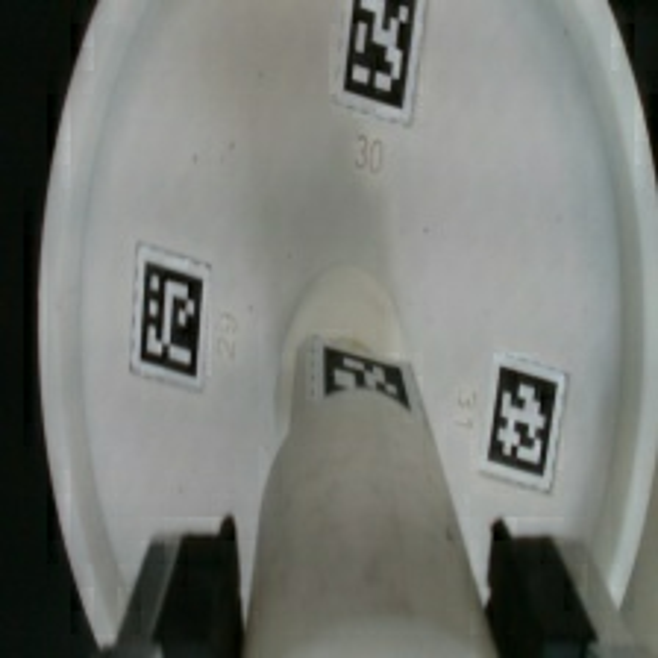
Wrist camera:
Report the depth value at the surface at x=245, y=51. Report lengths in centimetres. Roughly 15.4 centimeters.
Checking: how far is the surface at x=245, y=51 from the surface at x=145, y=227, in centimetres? Best guess: 4.9 centimeters.
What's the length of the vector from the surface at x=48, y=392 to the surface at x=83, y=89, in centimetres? Estimated: 5.9 centimeters.
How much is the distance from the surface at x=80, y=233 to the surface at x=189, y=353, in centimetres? ~4.2 centimeters
